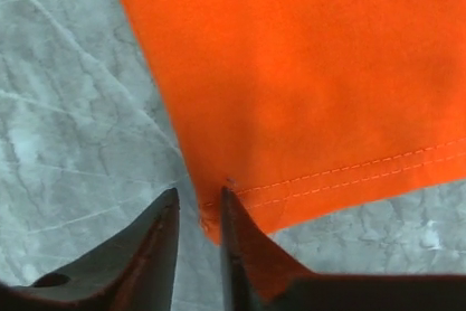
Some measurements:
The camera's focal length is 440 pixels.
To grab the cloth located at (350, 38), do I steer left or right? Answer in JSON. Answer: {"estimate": "right"}
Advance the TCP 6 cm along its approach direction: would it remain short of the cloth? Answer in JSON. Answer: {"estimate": false}
